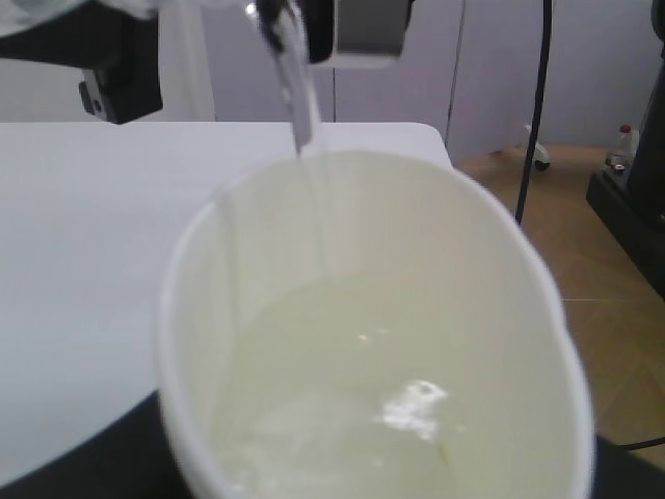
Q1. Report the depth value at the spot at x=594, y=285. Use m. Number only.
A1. 1.806

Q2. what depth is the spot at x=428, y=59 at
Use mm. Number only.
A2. 2064

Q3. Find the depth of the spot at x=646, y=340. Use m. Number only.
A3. 1.582

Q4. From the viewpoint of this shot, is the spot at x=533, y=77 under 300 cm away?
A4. yes

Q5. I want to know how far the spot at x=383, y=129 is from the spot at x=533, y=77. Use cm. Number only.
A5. 191.8

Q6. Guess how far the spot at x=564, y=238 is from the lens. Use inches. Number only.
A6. 80.3

